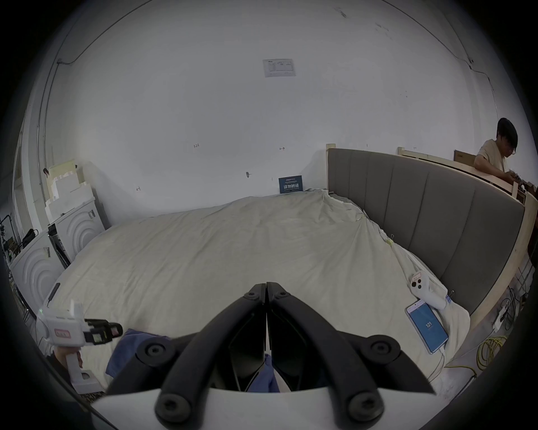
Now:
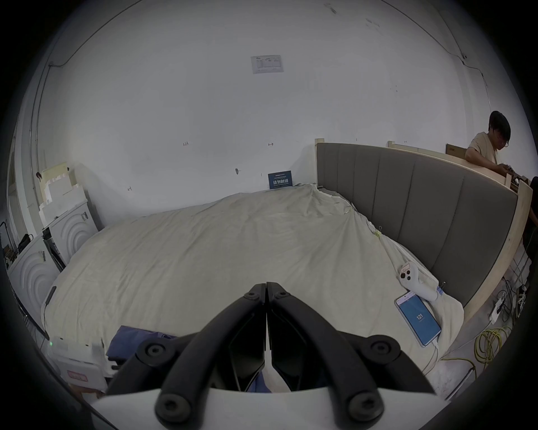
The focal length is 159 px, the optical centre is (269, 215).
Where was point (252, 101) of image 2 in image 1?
[263, 104]
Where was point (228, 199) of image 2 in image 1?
[238, 203]
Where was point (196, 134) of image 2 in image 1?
[207, 136]
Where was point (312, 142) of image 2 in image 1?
[323, 147]
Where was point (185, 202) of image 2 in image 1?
[194, 204]
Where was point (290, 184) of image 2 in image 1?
[300, 189]
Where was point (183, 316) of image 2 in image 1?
[194, 321]
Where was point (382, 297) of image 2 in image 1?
[393, 305]
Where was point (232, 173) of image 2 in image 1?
[242, 177]
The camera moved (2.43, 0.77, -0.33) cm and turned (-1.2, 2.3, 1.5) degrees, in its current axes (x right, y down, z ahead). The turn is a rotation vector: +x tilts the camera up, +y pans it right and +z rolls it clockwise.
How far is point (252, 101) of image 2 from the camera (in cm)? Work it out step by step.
Match in image 1: (263, 104)
Lens distortion: too large to triangulate
Depth ~ 91.8 cm
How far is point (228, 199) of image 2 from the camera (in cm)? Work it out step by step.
Match in image 1: (238, 203)
Lens distortion: small
Corrected for the turn = (238, 203) rotated by (1.2, -2.3, -1.5) degrees = (231, 200)
Disparity in x = 231 - 228 = 3 px, too small to triangulate
Depth ~ 106.4 cm
